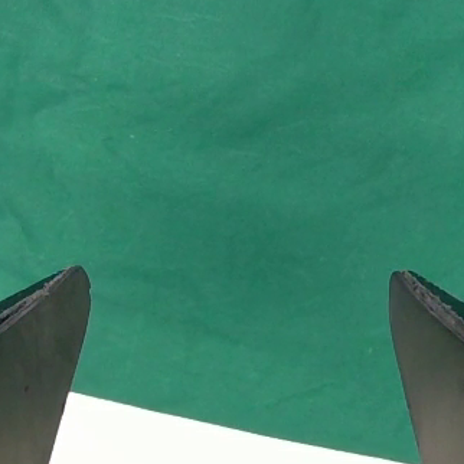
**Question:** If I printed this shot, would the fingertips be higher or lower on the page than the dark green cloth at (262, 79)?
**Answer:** lower

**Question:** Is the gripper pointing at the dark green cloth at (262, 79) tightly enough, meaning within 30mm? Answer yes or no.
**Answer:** no

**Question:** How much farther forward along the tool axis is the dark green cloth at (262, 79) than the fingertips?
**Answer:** 174mm

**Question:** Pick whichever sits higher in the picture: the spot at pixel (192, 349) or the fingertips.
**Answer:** the fingertips

